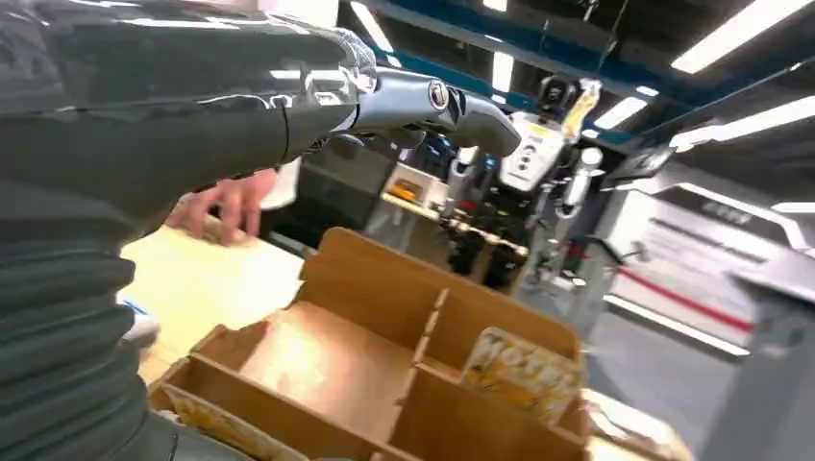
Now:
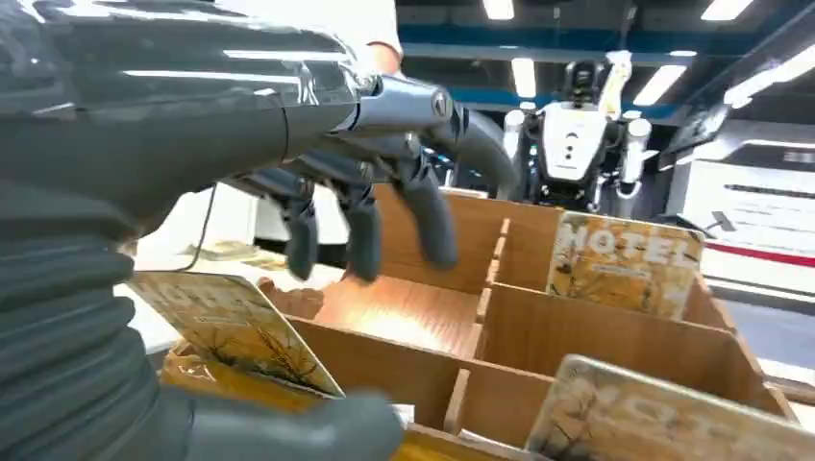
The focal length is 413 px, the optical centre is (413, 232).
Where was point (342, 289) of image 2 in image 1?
[286, 320]
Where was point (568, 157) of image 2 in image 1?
[522, 167]
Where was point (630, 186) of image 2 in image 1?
[570, 208]
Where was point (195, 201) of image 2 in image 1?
hidden
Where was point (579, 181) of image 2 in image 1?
[526, 192]
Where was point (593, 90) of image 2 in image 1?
[560, 110]
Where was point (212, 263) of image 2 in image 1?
hidden
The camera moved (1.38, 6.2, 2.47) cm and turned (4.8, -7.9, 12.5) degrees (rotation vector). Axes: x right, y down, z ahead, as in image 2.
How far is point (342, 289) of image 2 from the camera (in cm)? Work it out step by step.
Match in image 1: (286, 320)
Lens distortion: small
With the camera's turn undone = (286, 320) rotated by (-4.8, 7.9, -12.5) degrees = (369, 373)
Shift in y = 373 − 289 = 84 px
Pixels from centre = 373 − 232 = 141 px
Depth = (focal length × move down − pixels from centre × move ahead) / shift = (413 × 6.2 − 141 × 2.47) / 84 = (2560.6 − 348.27) / 84 = 2212.33 / 84 = 26.3 cm
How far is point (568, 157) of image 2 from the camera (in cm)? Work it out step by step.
Match in image 1: (522, 167)
Lens distortion: small
With the camera's turn undone = (522, 167) rotated by (-4.8, 7.9, -12.5) degrees = (570, 171)
Shift in y = 171 − 157 = 14 px
Pixels from centre = 171 − 232 = -61 px
Depth = (focal length × move down − pixels from centre × move ahead) / shift = (413 × 6.2 − (-61) × 2.47) / 14 = (2560.6 − (-150.67)) / 14 = 2711.27 / 14 = 193.7 cm
